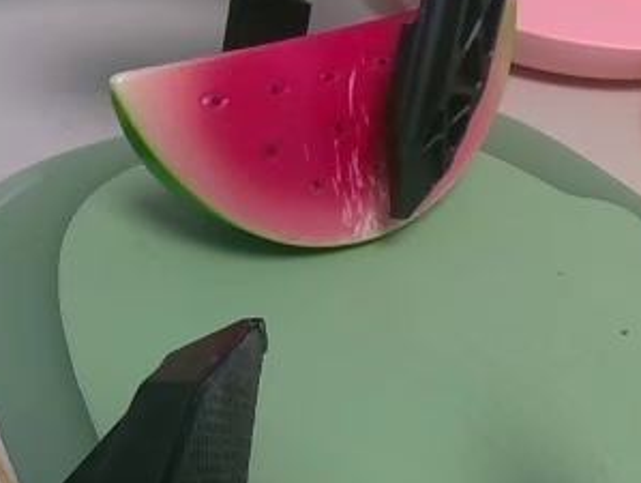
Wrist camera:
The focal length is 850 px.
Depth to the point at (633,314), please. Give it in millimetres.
About 246mm.
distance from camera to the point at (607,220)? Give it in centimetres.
About 28.8cm.
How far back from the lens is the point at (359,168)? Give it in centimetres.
About 26.3cm.
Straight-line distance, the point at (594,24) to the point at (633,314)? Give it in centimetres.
About 22.9cm.
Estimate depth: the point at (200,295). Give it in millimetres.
About 246mm.
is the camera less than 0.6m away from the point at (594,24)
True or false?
True.
